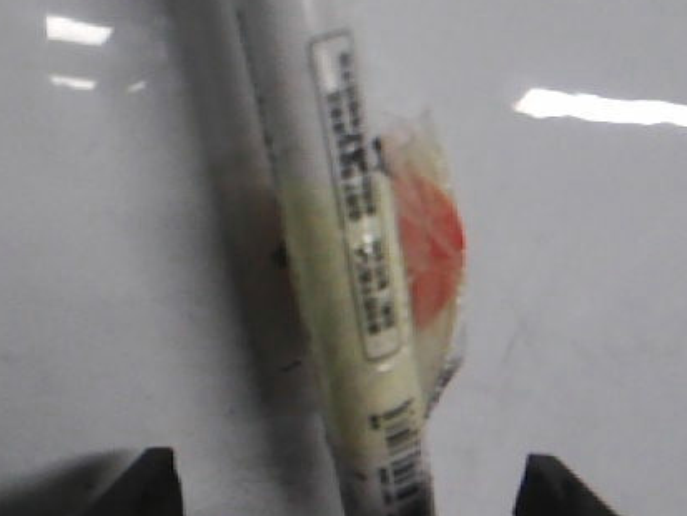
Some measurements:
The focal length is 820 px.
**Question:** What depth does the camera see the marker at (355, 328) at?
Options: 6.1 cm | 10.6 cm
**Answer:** 10.6 cm

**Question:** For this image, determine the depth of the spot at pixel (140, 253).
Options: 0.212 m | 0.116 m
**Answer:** 0.116 m

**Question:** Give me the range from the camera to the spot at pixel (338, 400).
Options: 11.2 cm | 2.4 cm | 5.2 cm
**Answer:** 11.2 cm

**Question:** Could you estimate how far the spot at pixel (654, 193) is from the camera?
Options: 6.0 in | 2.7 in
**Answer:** 6.0 in

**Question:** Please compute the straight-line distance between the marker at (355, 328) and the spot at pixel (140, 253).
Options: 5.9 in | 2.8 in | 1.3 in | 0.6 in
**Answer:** 1.3 in

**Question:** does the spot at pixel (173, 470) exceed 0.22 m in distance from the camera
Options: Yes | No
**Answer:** No

